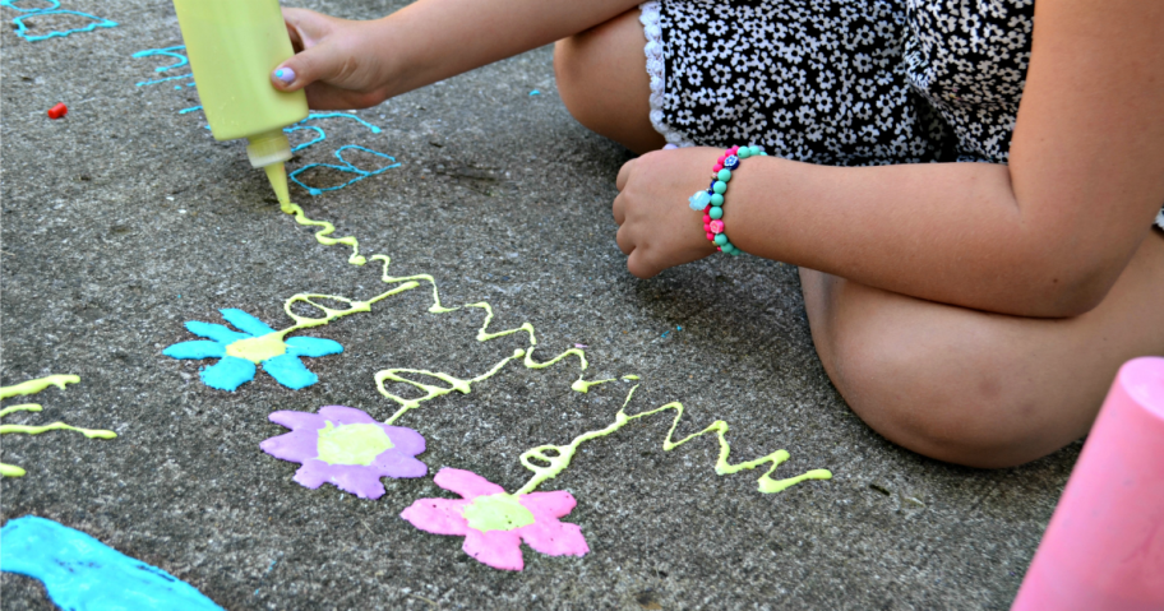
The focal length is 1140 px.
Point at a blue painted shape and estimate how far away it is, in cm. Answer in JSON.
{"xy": [243, 366], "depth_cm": 59.8}
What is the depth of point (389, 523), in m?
0.522
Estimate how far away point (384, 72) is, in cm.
74.7
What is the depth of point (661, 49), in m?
0.733
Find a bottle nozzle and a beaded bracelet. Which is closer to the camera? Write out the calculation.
Bottle nozzle: at (272, 160), depth ~ 72.3 cm
Beaded bracelet: at (717, 194), depth ~ 62.3 cm
Depths: 62.3 < 72.3
Answer: beaded bracelet
